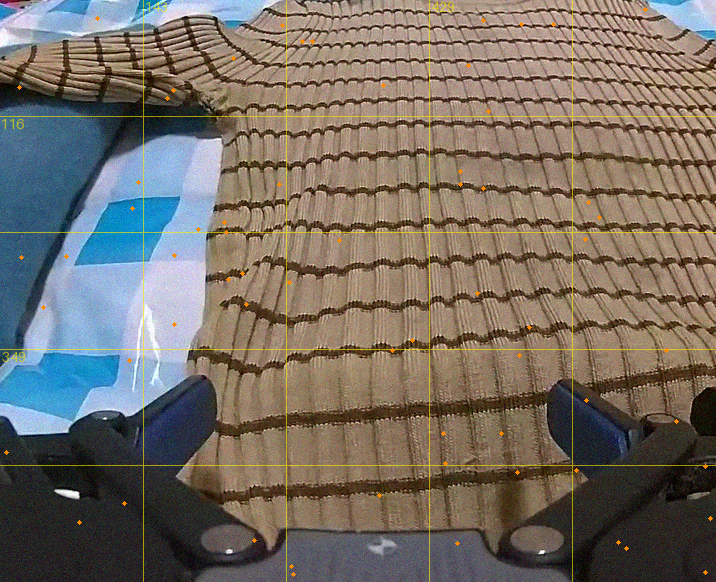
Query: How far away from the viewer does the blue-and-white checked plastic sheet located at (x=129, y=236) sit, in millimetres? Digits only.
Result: 293
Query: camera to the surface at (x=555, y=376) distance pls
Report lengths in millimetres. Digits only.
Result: 194
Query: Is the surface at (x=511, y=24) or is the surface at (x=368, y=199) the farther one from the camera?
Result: surface at (x=511, y=24)
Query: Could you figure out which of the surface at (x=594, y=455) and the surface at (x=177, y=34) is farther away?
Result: surface at (x=177, y=34)
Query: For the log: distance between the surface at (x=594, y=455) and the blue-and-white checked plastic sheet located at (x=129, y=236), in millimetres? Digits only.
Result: 274
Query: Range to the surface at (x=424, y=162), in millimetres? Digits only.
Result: 290
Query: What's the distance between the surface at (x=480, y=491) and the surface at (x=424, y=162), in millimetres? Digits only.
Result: 183
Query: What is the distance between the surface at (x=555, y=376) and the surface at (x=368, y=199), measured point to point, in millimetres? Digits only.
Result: 139
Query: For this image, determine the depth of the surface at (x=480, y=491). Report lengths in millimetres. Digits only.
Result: 181
